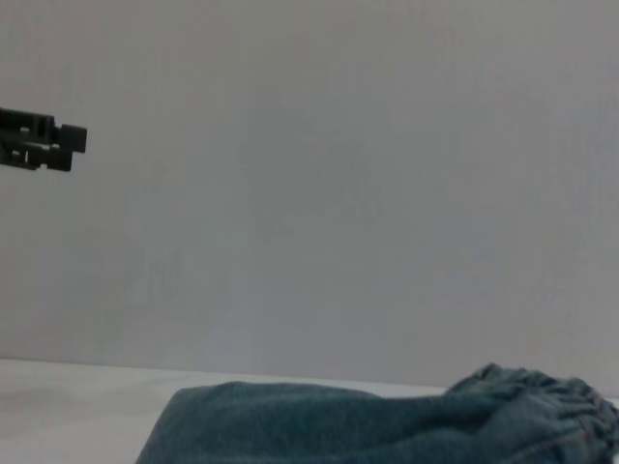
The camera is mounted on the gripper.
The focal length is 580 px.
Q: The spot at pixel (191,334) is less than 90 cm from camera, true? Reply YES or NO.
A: YES
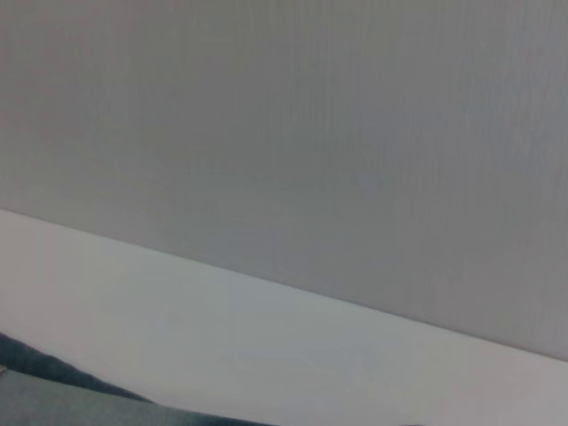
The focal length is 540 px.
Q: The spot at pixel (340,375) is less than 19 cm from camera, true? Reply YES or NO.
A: NO
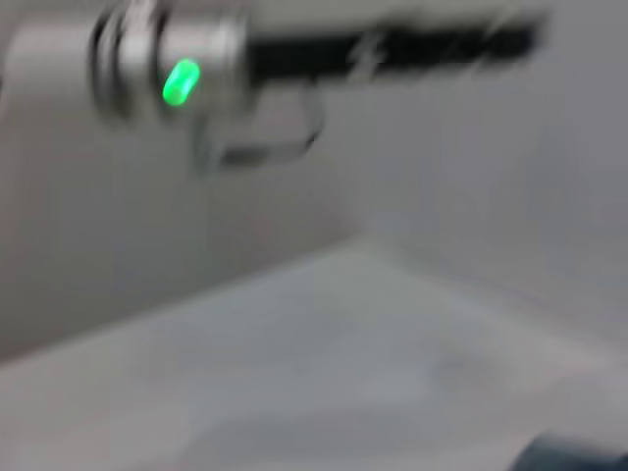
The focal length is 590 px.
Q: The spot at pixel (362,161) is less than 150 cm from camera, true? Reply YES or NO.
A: YES
